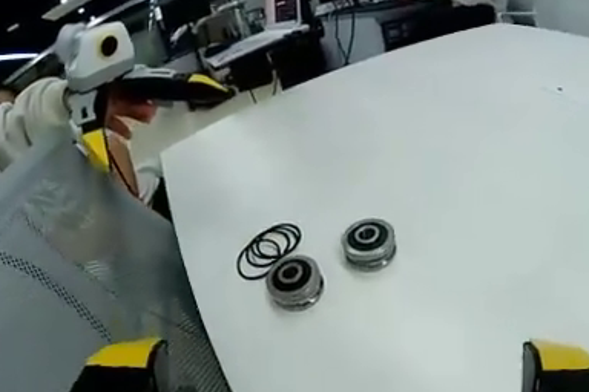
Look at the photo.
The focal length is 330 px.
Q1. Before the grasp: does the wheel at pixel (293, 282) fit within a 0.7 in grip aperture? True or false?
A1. False

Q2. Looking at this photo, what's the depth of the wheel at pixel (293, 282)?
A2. 0.225 m from the camera.

